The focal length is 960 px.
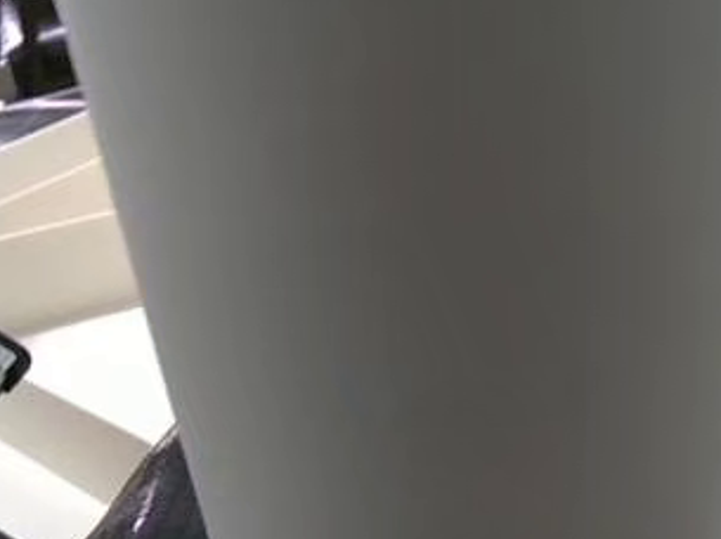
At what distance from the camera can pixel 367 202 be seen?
0.054m

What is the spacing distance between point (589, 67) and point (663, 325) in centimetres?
1.6

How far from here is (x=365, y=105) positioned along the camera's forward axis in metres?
0.052

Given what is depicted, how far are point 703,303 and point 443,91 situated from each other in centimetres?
2.0

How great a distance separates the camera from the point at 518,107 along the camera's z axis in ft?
0.169

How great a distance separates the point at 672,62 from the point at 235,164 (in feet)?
0.080

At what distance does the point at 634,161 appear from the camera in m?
0.052

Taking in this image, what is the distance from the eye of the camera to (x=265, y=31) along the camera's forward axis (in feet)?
0.167

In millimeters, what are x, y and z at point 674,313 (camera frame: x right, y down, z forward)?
(19, 3, 56)

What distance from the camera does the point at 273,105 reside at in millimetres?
52

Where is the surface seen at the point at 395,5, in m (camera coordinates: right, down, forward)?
(0.002, -0.013, 0.050)

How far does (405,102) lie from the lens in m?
0.052

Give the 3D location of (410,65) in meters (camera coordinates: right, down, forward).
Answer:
(0.003, -0.011, 0.051)

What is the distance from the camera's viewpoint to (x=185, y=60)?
0.053 meters

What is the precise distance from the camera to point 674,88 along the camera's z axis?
51mm
